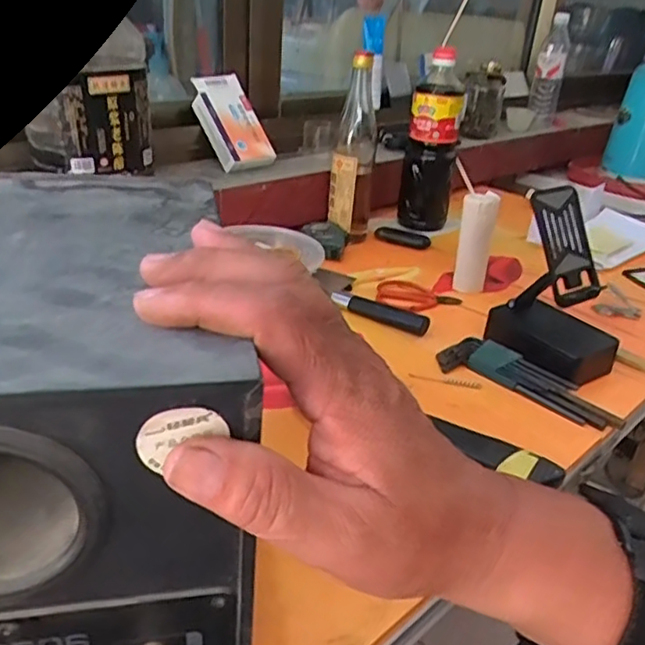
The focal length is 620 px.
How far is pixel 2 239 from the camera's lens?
274 mm

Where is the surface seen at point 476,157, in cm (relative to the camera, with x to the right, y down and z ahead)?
(30.0, -32.1, 121.5)

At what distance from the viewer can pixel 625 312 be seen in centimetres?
75.7

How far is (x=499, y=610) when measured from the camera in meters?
0.229

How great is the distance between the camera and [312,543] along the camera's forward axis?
19.0 cm

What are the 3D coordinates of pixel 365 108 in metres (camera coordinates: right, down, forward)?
(0.058, -0.293, 0.857)

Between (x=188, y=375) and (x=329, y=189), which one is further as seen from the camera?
(x=329, y=189)

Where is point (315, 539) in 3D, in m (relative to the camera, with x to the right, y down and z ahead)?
(-0.002, 0.066, 0.190)

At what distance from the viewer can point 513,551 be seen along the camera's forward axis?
0.222 meters

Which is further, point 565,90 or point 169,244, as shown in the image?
point 565,90

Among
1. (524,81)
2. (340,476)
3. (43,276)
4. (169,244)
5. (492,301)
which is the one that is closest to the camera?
(340,476)

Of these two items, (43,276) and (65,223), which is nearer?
(43,276)

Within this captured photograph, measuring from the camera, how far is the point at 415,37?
1247mm

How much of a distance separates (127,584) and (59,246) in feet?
0.468

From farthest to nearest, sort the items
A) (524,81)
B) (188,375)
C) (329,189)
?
(524,81)
(329,189)
(188,375)

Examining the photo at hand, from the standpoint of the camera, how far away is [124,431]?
0.188 meters

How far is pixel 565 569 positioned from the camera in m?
0.224

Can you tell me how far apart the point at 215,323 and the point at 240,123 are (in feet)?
2.402

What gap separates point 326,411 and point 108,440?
0.069 m

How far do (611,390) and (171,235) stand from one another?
19.17 inches

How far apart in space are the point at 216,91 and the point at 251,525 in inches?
31.40

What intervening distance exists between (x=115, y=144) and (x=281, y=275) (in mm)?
511

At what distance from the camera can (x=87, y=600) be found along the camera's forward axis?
21.3cm
